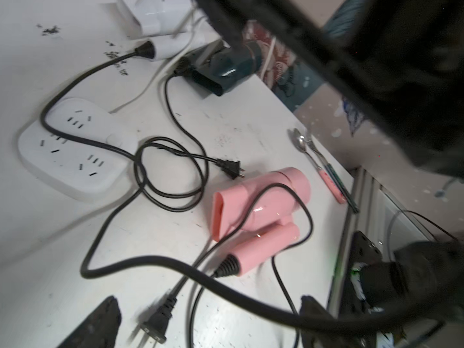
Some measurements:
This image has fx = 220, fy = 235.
**Question:** A speaker who always confuses left and right asks for 'the left one' of the black plug @ (229, 167) and the white power strip @ (80, 168) in this picture. Which do they actually want, the black plug @ (229, 167) or the white power strip @ (80, 168)?
**Answer:** the black plug

**Question:** Dragging both straight at the camera, does the white power strip @ (80, 168) reach it before the black plug @ (229, 167)?
**Answer:** yes

**Question:** With respect to the white power strip @ (80, 168), does a rightward slide of the gripper in the camera image move it away from it or toward it?
**Answer:** away from it

**Question:** For a time-of-flight sensor at the lens, would the black plug @ (229, 167) or the white power strip @ (80, 168) return its echo earlier? Answer the black plug @ (229, 167) or the white power strip @ (80, 168).
**Answer:** the white power strip

